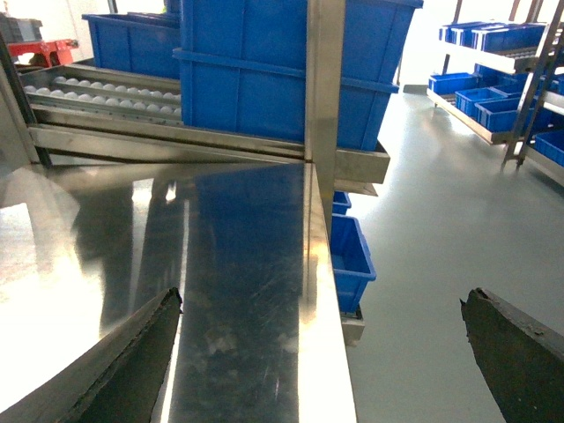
Is the surface at (489, 336) less than 0.2m from the camera? -> yes
Need to know how much deeper the surface at (168, 134) is than the surface at (7, 295). -> The extra depth of the surface at (168, 134) over the surface at (7, 295) is 0.370m.
Find the depth of the small blue bin at pixel (350, 256). -> The small blue bin at pixel (350, 256) sits 1.325m from the camera.
farther from camera: the surface at (72, 388) than the surface at (121, 75)? -> no
